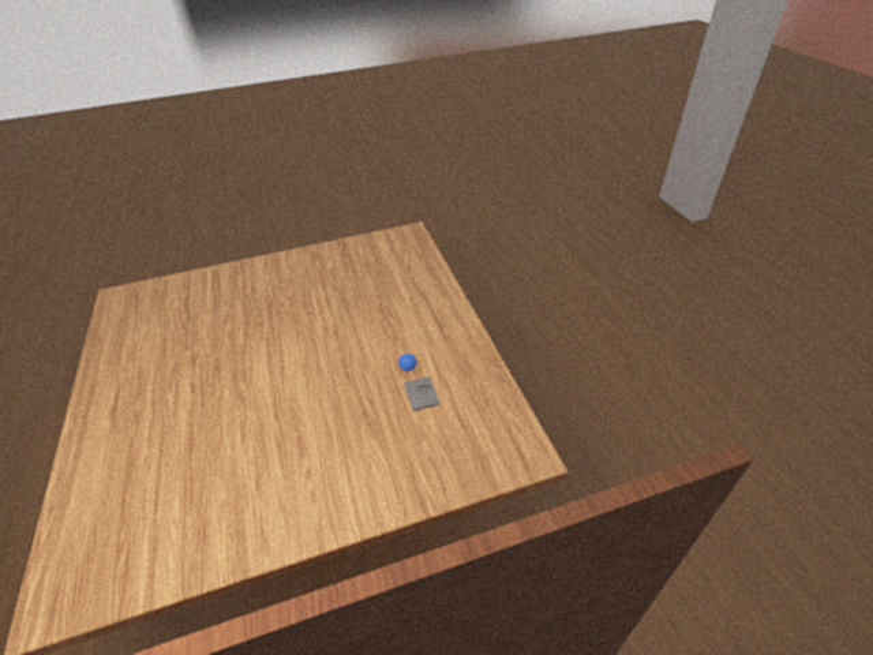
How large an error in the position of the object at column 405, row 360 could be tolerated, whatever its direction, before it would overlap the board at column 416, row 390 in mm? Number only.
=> 26
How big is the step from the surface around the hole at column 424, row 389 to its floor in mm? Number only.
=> 7
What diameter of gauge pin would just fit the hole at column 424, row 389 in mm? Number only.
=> 31
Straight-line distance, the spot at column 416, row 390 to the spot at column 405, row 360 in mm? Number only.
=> 74
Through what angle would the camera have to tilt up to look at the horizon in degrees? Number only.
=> 43
